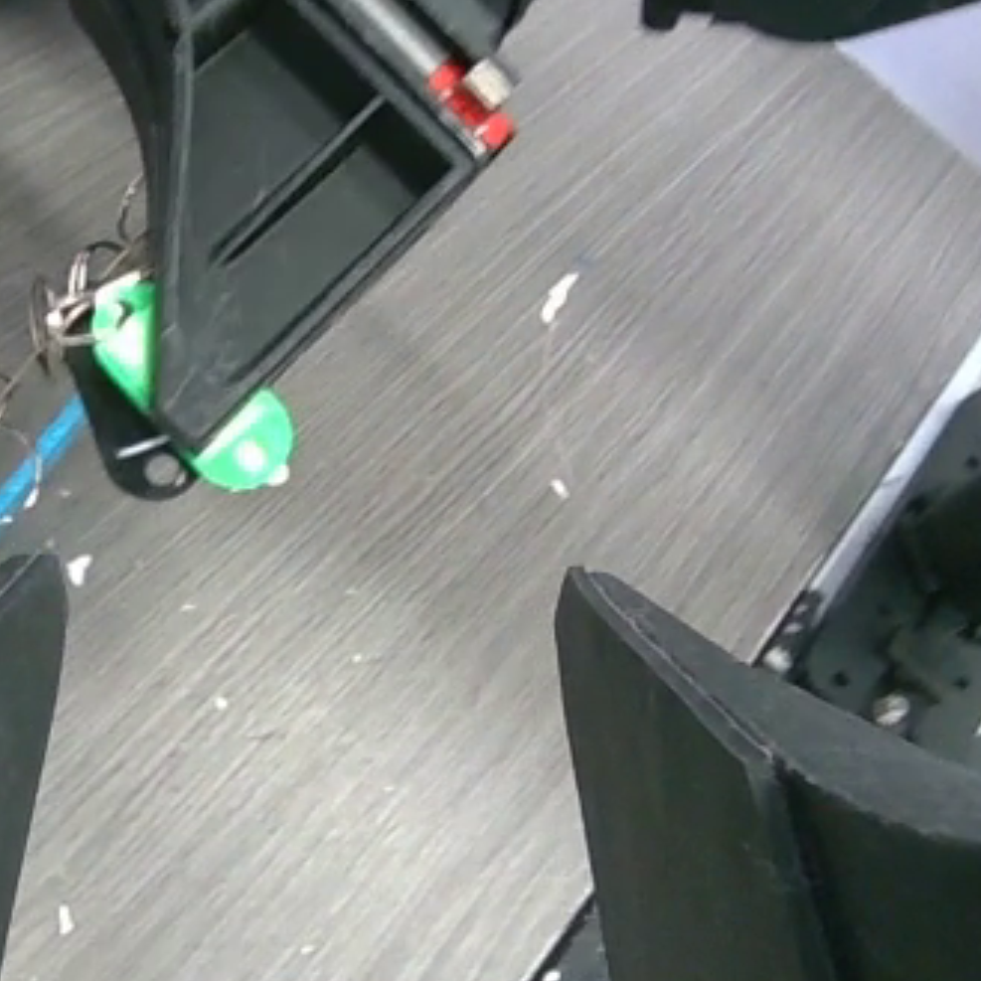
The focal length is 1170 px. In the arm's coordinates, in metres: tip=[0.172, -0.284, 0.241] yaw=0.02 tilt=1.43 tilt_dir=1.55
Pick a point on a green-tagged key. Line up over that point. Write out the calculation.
Green-tagged key: at (251, 448)
Spot straight below the gripper: (93, 896)
Gap right in the image ~ 0.006 m
Gap up in the image ~ 0.058 m
Image right, in the arm's axes = (cos(yaw), sin(yaw)) = (cos(0.02), sin(0.02)) = (1.000, 0.020)
Image up, in the arm's axes = (-sin(yaw), cos(yaw)) = (-0.020, 1.000)
Move = gap right * image right + gap up * image up = 0.006 * (1.000, 0.020) + 0.058 * (-0.020, 1.000) = (0.005, 0.058) m
New position = tip + move = (0.172, -0.284) + (0.005, 0.058) = (0.177, -0.226) m
Distance to move = sqrt(0.005**2 + 0.058**2) = 0.058 m
Already lined up (within 0.02 m)? 0.058 >= 0.02, so no
